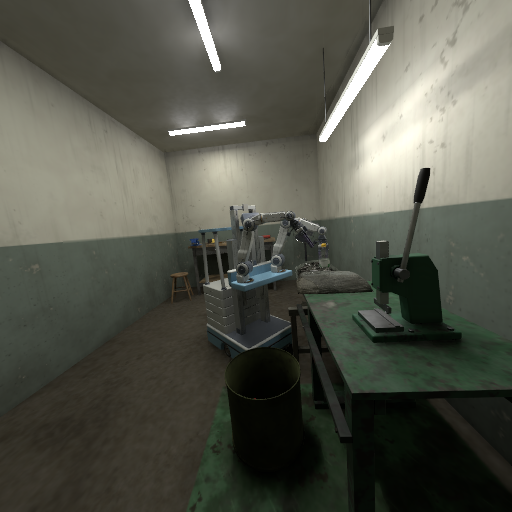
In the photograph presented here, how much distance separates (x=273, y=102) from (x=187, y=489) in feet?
11.64

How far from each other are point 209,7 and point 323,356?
9.126ft

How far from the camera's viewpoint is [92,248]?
224.1 cm

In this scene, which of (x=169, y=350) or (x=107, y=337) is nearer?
(x=169, y=350)

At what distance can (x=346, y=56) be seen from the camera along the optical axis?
203.2 cm

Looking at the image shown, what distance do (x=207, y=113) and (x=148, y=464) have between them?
3.46 meters

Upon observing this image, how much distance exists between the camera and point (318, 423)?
3.830 ft

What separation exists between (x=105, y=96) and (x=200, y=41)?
132.5 cm

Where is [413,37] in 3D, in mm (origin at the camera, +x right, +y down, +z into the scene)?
(966, -1340, 1268)

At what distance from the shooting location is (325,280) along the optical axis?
135.6 cm

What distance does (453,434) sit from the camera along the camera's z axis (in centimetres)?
104.7

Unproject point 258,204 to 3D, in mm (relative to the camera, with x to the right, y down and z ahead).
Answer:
(49, -999, 4010)

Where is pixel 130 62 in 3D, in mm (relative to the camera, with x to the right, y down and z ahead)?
(-1139, -1756, 1875)

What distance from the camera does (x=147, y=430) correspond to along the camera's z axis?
3.999ft

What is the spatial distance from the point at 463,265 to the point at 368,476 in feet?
3.43

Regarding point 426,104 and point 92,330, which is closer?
point 426,104

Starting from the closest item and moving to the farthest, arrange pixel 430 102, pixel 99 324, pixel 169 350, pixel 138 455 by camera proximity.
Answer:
pixel 138 455 < pixel 430 102 < pixel 169 350 < pixel 99 324

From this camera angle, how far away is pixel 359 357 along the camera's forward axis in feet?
2.25

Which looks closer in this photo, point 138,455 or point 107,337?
point 138,455

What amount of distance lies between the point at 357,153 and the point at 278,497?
8.648 feet

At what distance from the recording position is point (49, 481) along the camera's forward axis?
1.00 metres

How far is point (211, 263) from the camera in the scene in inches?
167.25

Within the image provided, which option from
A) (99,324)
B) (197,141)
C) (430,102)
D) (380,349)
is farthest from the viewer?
(197,141)
